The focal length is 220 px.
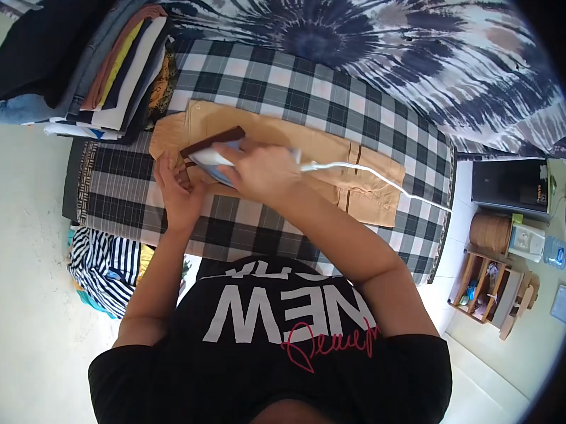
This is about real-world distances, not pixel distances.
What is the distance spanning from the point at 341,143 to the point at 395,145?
0.191 metres

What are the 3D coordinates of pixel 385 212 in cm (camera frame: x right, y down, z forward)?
(26.1, 0.0, 51.1)

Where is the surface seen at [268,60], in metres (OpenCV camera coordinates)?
(-0.021, -0.357, 0.419)

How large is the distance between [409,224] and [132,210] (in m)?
0.712

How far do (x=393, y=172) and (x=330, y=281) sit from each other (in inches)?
13.68

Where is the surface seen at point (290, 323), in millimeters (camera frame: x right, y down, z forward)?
(12, 135, 241)

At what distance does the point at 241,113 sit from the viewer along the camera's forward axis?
412mm

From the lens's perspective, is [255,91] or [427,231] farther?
[427,231]

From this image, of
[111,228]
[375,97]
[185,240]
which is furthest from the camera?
[375,97]

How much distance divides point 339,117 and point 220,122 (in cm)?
27.3

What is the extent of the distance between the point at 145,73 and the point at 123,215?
11.85 inches

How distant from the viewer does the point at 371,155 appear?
18.80 inches

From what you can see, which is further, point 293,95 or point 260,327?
point 293,95

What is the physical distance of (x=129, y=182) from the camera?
379 millimetres

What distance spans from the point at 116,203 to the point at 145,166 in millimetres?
108

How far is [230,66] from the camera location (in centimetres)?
40.1

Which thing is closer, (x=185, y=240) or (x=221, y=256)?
(x=185, y=240)

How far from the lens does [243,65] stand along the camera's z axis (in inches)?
16.09

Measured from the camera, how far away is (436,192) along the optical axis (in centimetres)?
56.4

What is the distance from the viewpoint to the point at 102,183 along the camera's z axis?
1.187 feet

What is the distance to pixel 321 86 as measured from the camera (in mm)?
454

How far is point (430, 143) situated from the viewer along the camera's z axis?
1.814 ft

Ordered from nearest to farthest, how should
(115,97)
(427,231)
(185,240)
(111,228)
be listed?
(115,97) → (185,240) → (111,228) → (427,231)
